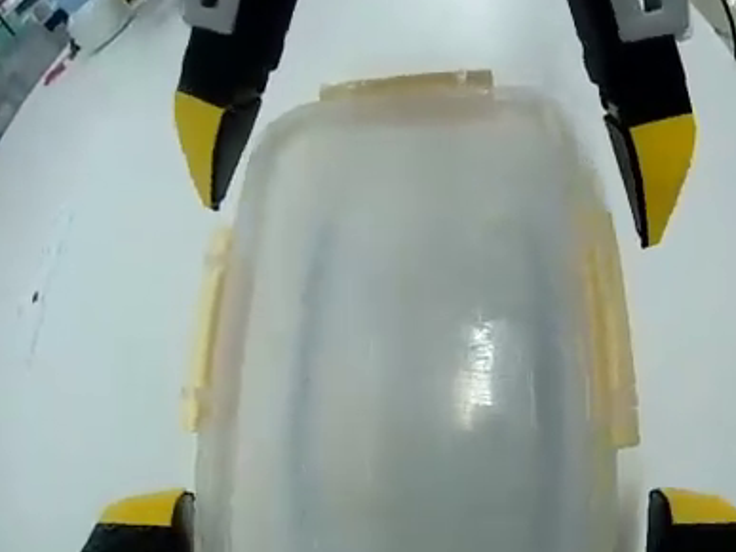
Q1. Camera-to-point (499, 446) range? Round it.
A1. 14 cm

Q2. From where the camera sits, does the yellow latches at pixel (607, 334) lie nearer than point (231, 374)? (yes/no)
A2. Yes

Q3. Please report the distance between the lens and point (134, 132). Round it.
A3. 31 cm

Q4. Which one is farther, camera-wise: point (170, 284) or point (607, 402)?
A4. Point (170, 284)

